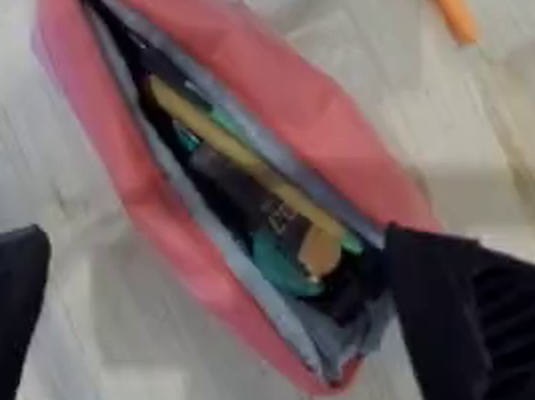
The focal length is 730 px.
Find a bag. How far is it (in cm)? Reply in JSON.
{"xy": [265, 189], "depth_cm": 32.9}
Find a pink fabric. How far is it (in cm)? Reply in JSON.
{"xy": [291, 97], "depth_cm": 29.0}
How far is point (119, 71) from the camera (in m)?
0.281
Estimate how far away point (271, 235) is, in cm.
33.1
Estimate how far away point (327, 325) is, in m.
0.320
